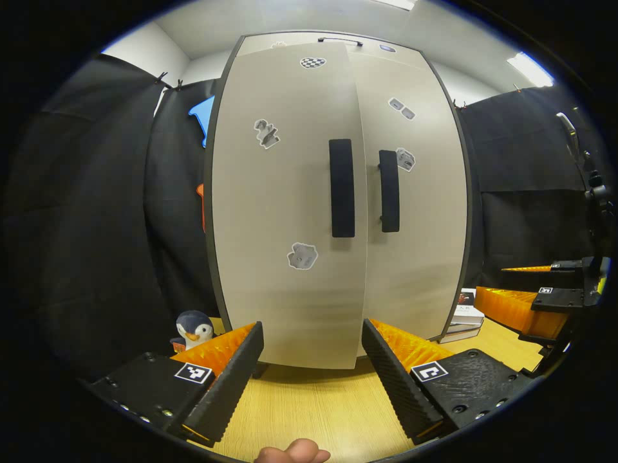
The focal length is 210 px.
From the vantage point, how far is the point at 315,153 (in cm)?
24.6

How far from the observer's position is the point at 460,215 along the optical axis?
1.033 ft

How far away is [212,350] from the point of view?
9.5cm

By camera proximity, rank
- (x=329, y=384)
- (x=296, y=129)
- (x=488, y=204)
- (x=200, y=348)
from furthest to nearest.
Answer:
1. (x=488, y=204)
2. (x=329, y=384)
3. (x=296, y=129)
4. (x=200, y=348)

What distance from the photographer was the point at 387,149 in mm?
280

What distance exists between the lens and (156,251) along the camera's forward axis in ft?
2.406

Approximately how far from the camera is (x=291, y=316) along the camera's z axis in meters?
0.280

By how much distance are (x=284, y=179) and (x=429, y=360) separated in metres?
0.259

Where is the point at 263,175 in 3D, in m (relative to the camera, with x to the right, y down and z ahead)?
(-0.061, -0.086, 0.263)

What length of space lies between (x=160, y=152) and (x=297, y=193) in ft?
2.724

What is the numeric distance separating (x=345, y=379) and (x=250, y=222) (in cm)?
46.1

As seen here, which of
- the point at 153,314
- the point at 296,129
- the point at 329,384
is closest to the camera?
the point at 296,129

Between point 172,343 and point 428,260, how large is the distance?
0.729 m

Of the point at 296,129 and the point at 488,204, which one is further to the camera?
the point at 488,204

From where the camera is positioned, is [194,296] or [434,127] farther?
[194,296]

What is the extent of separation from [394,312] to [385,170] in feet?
0.897

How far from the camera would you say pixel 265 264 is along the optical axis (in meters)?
0.277

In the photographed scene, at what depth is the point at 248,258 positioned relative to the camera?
0.925 feet

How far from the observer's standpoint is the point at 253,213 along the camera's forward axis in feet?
0.895

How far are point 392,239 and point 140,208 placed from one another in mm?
874

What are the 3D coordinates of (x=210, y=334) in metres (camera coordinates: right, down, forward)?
(-0.283, 0.332, 0.471)

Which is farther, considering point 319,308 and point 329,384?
point 329,384

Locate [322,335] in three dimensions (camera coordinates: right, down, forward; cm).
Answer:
(1.9, 18.1, 27.7)
